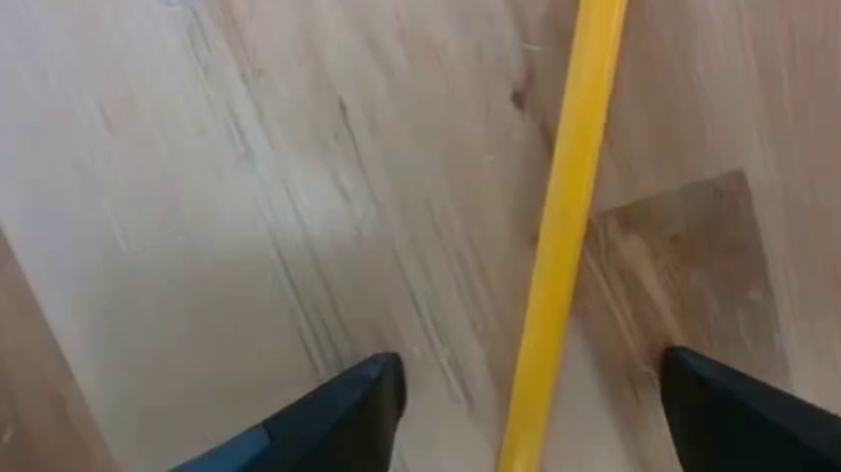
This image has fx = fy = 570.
What is the two-direction offset between the gripper axis and the pencil at (562, 253)? (Unit: centimetres)

Right 0.5 cm; up 2.6 cm.

